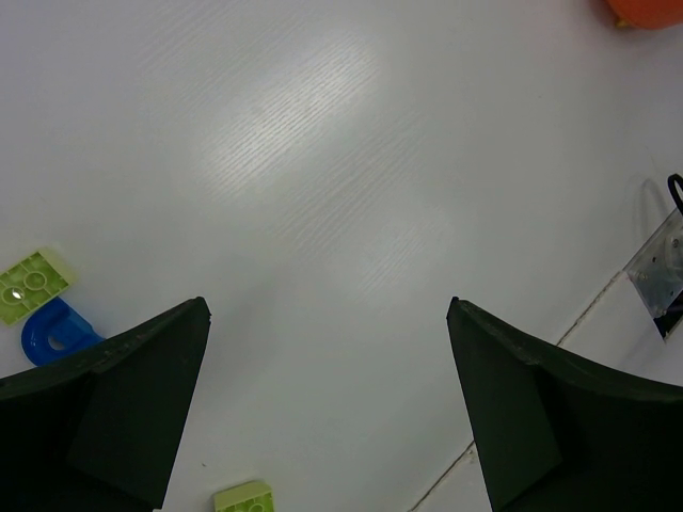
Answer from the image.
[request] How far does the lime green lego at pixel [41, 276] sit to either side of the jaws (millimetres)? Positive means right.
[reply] -201
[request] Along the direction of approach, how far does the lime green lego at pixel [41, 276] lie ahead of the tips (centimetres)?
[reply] 9.2
